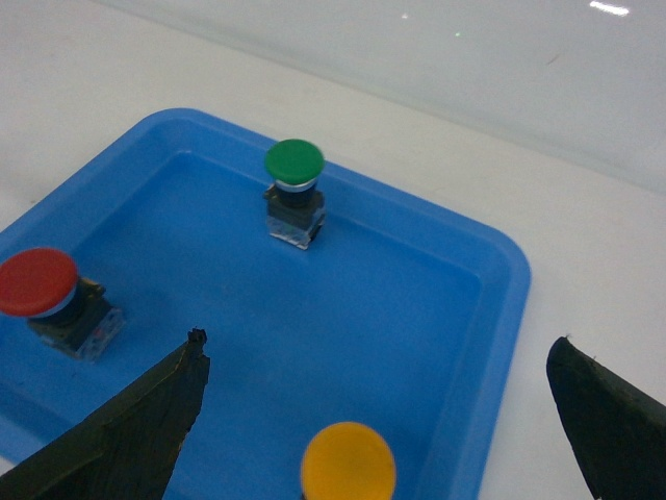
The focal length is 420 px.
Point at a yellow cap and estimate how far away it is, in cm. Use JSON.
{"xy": [349, 463], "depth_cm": 16.6}
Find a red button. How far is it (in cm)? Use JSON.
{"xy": [36, 282], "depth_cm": 20.4}
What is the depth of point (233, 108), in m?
0.411
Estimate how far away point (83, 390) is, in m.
0.243
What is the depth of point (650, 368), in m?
0.287
